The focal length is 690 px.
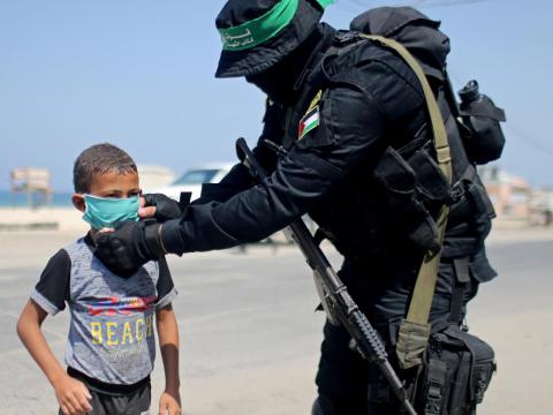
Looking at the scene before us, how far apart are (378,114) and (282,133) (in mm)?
599

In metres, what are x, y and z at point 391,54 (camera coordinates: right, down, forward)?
(0.34, -0.45, 2.05)

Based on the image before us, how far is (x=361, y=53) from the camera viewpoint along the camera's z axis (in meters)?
2.06

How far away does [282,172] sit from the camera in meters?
2.02

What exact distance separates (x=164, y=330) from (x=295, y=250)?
12.1m

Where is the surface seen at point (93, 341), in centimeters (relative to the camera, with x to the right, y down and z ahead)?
(-62, 45, 230)

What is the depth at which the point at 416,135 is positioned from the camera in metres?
2.12

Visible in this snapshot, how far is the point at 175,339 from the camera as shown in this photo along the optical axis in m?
2.53

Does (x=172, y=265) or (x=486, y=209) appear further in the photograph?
(x=172, y=265)

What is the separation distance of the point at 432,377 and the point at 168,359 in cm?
92

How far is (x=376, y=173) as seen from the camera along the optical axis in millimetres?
2065

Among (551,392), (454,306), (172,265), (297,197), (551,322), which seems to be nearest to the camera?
(297,197)

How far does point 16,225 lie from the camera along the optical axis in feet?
58.5

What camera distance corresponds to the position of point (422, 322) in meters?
2.22

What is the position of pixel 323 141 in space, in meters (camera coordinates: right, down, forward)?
(0.13, -0.19, 1.97)

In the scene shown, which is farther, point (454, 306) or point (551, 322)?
point (551, 322)

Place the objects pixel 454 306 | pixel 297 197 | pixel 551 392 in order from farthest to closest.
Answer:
1. pixel 551 392
2. pixel 454 306
3. pixel 297 197

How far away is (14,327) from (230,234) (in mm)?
4512

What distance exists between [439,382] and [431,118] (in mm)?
835

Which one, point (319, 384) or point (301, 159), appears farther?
point (319, 384)

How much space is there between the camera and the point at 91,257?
2342 millimetres

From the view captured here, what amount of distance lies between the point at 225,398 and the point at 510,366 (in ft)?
7.55

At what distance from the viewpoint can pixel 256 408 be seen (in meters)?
4.14
